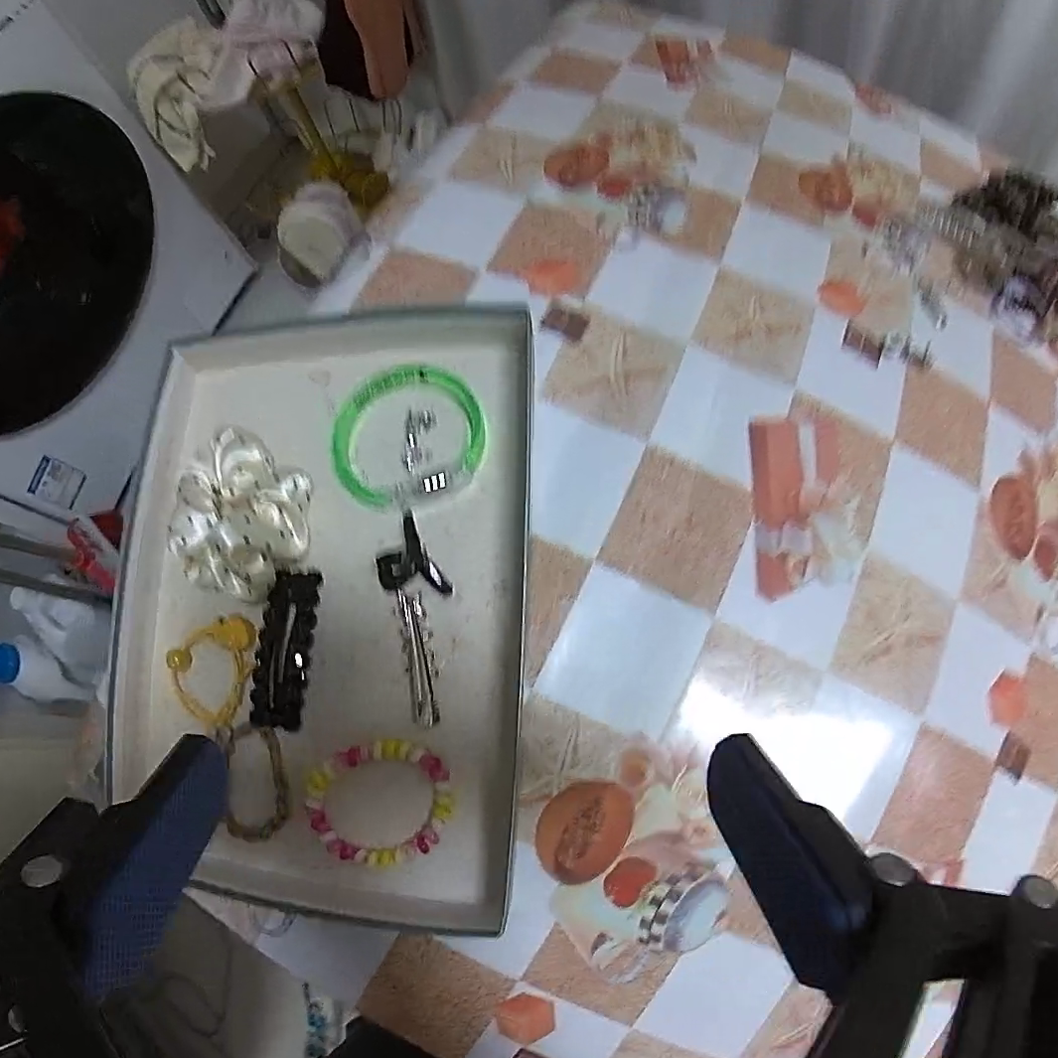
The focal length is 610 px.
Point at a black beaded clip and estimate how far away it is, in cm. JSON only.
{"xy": [284, 646], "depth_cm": 28.7}
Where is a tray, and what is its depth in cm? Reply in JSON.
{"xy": [279, 385], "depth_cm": 33.1}
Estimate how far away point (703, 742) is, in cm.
26.1
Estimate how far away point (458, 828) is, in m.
0.267
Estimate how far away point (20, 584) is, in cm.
63.9
